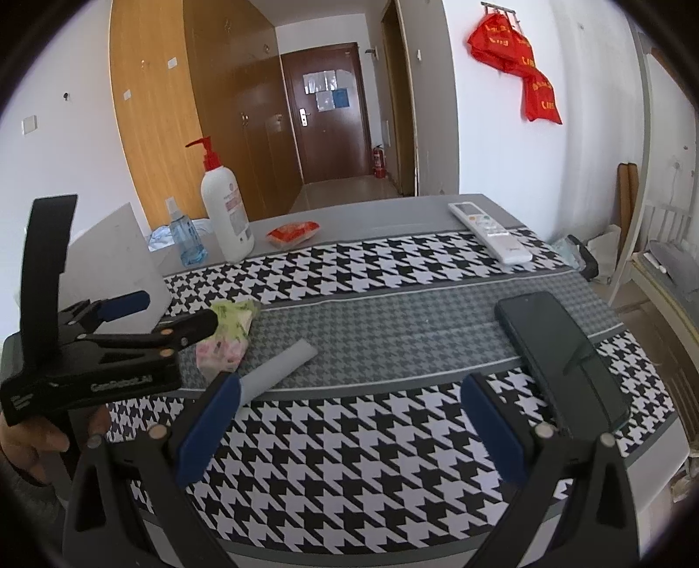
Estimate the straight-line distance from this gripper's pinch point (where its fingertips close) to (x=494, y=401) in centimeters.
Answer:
7.1

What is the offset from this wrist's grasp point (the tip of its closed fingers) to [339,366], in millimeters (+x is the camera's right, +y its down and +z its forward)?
(-9, 20, 83)

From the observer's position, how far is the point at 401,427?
16.4 cm

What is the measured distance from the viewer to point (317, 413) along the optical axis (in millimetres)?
181

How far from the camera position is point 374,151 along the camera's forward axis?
10.558ft

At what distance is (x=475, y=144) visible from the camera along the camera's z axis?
1.027 meters

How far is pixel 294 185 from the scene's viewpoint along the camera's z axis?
3079 mm

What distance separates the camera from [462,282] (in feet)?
0.897

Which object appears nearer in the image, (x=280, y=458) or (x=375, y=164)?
(x=280, y=458)

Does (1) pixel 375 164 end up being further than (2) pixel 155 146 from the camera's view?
Yes

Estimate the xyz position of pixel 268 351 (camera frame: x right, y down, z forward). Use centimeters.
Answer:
(-7.5, 5.0, 23.5)

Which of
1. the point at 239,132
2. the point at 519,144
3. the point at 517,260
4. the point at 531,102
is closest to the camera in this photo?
the point at 517,260

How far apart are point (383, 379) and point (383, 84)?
3.258 metres

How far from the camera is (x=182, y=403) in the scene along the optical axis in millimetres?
193

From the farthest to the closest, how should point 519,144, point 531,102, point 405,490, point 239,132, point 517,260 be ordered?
1. point 239,132
2. point 519,144
3. point 531,102
4. point 517,260
5. point 405,490

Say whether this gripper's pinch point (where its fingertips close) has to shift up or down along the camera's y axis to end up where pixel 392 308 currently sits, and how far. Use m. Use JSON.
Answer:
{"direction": "up", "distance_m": 0.025}

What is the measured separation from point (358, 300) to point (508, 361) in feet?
0.515

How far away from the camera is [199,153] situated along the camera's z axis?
3.626ft

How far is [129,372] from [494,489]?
210 millimetres

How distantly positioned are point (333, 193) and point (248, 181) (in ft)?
5.000

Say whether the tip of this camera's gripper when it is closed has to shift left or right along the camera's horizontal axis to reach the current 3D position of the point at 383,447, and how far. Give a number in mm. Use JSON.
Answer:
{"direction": "right", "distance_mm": 21}

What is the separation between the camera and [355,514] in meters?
0.120

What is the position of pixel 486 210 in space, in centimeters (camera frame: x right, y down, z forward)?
(24.6, -15.7, 42.1)

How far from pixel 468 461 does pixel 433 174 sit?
67.96 inches

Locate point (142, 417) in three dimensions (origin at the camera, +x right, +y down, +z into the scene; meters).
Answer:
(-0.199, 0.115, 0.180)

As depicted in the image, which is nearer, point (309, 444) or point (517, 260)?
point (309, 444)

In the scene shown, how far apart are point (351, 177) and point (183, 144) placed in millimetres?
2830
